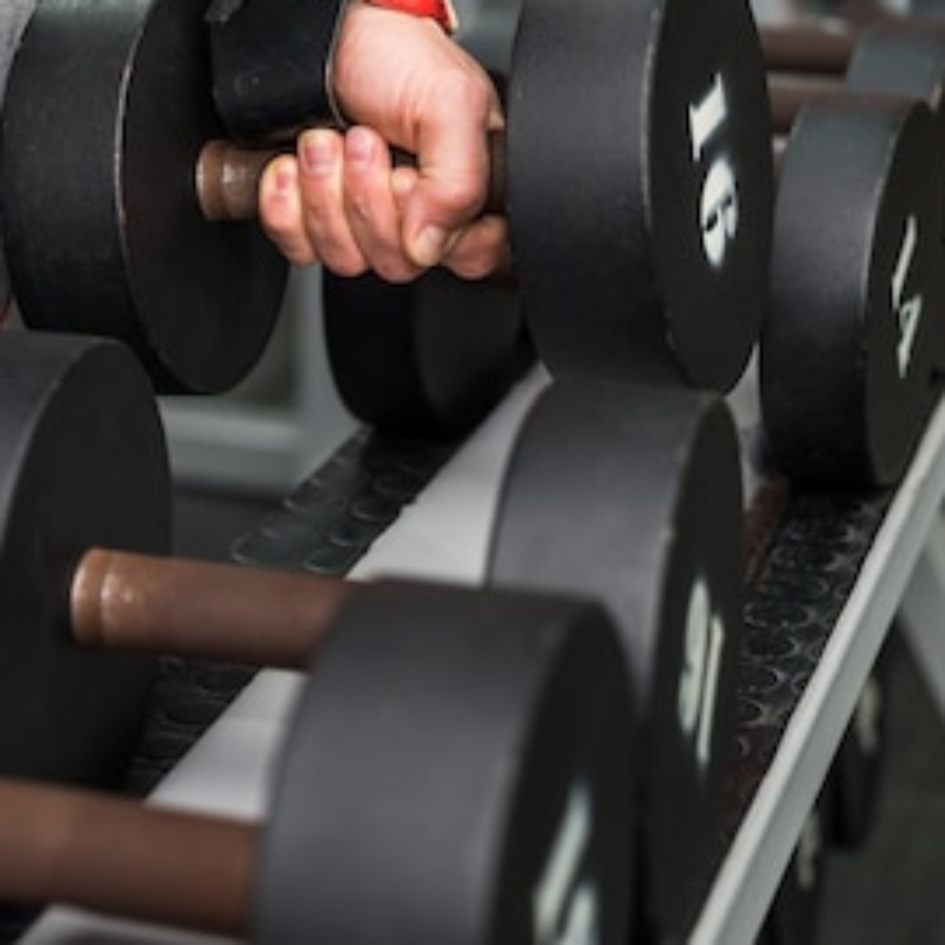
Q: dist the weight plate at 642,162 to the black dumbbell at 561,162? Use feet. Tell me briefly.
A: The distance is about 0.1 feet.
